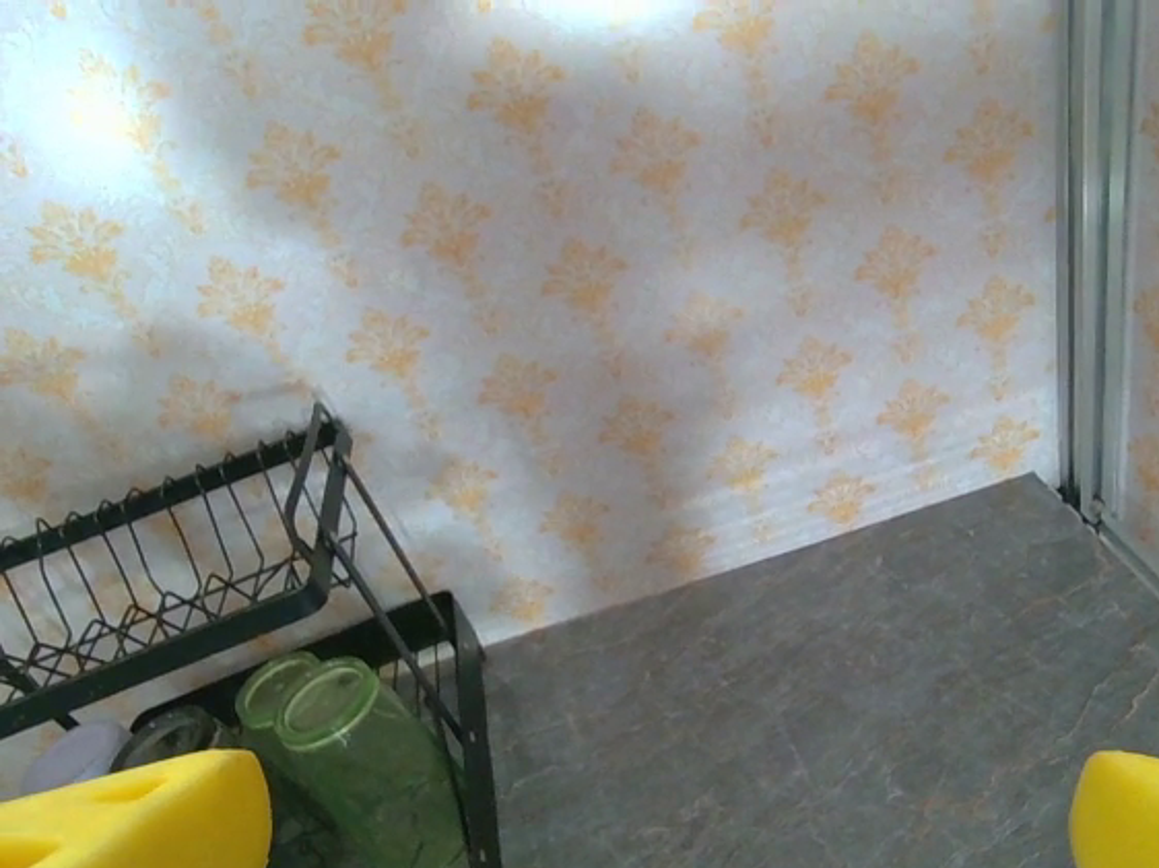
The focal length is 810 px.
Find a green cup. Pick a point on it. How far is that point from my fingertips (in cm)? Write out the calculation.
Where the fingertips would meet: at (671, 791), depth ≈ 9.3 cm
Green cup: at (341, 747), depth ≈ 44.8 cm
Ahead = object depth − fingertip depth = 44.8 − 9.3 = 35.5 cm
Right of the fingertips ≈ -18.3 cm
Down from the fingertips ≈ 11.0 cm
Straight-line distance = √(ahead² + right² + down²) = √(35.5² + (-18.3)² + 11.0²) = 41.4 cm
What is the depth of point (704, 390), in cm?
60.7
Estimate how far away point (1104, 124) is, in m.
0.51
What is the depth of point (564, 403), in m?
0.60
